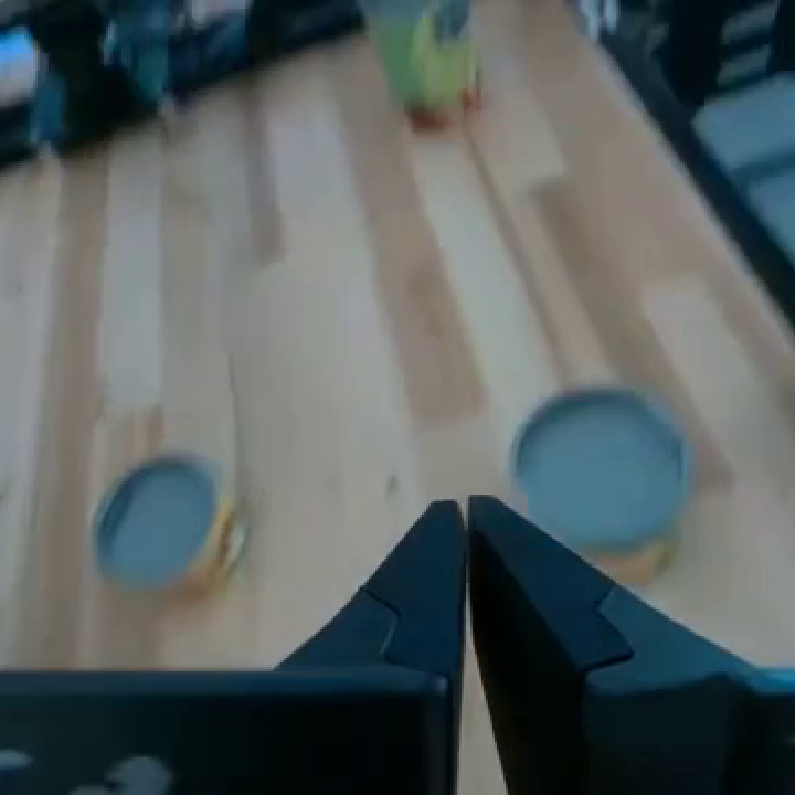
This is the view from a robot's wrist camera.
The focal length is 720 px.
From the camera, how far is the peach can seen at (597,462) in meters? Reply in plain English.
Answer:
Approximately 0.267 metres.
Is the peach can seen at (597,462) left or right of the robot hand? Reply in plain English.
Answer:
My answer: right.
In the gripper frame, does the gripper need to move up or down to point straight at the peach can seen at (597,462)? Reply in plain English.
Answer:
You'd move down.
